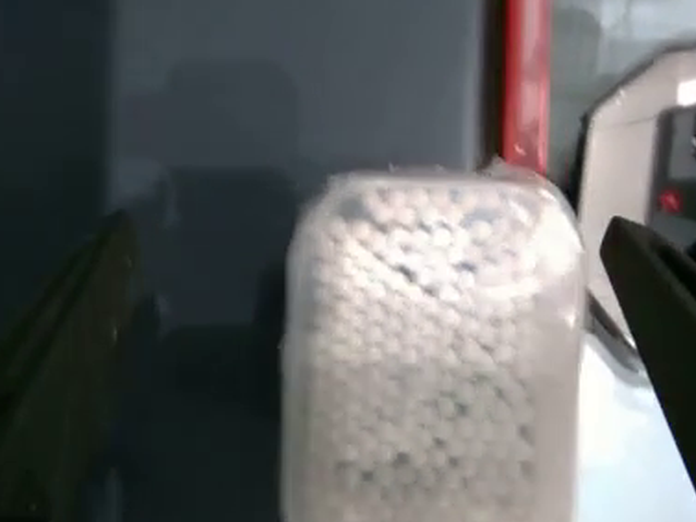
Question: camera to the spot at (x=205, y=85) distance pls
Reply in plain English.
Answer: I'd say 214 millimetres.

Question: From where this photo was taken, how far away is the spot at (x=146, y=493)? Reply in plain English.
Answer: It's 219 millimetres away.

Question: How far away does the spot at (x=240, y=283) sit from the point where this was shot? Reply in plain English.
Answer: 216 millimetres.

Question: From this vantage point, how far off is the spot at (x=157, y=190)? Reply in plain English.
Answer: Looks like 218 millimetres.

